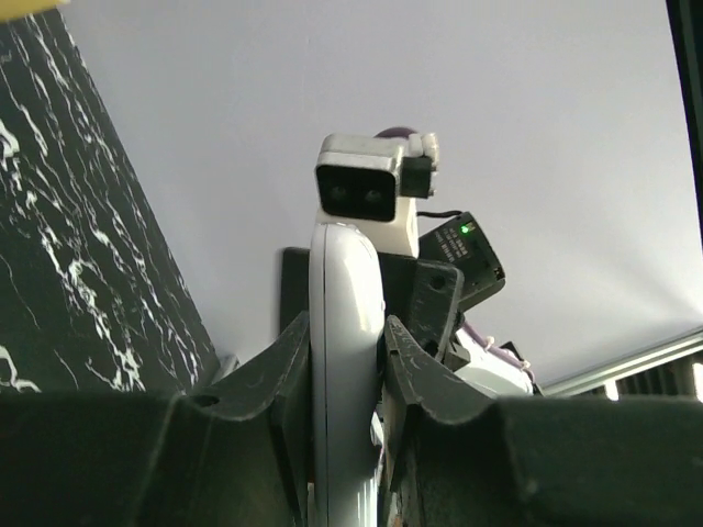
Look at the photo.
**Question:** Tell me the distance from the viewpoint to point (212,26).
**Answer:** around 69.2 cm

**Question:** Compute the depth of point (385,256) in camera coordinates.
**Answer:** around 22.9 cm

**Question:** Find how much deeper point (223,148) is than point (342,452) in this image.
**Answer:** around 62.3 cm

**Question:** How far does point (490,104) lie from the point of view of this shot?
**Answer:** around 74.1 cm

